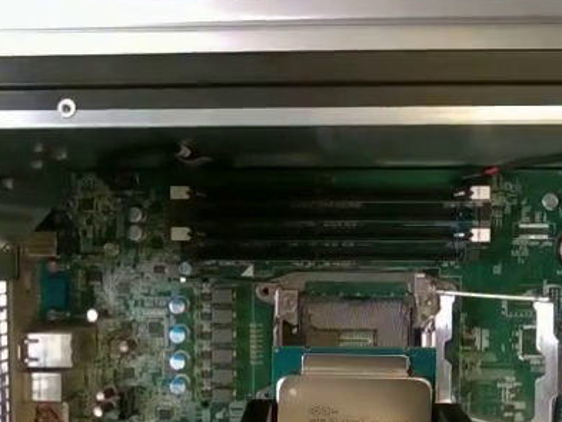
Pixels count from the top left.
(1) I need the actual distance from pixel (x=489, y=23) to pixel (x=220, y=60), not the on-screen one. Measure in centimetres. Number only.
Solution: 6.7
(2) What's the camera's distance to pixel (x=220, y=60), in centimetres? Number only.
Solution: 14.5
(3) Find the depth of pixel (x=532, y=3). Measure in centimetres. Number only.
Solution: 13.8
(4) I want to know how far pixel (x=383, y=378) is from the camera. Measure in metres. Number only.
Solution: 0.140
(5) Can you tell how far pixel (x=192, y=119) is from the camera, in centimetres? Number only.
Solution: 14.6
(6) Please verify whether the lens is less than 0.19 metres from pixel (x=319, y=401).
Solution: Yes
